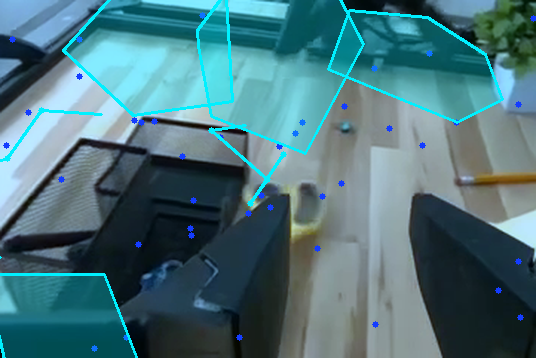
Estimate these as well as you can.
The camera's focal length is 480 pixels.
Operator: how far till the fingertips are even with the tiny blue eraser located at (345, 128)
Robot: 430mm.
